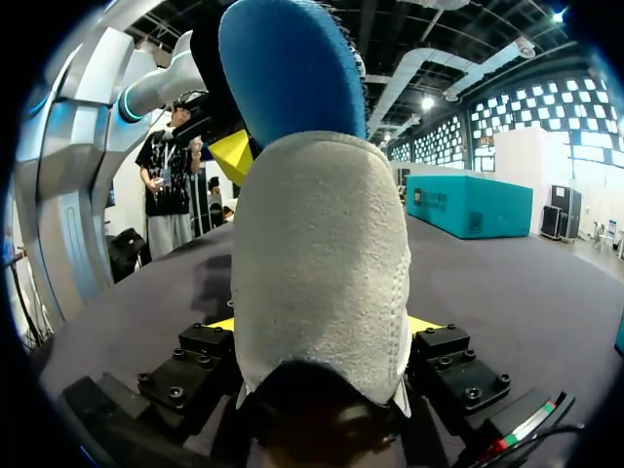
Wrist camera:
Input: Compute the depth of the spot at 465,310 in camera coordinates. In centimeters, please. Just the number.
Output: 15.7
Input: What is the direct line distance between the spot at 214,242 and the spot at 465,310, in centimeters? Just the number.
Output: 47.1
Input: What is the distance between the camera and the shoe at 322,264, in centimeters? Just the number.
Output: 5.8
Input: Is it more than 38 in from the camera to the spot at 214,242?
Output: no
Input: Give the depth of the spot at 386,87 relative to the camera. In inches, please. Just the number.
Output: 180.1
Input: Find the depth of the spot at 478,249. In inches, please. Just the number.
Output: 12.5
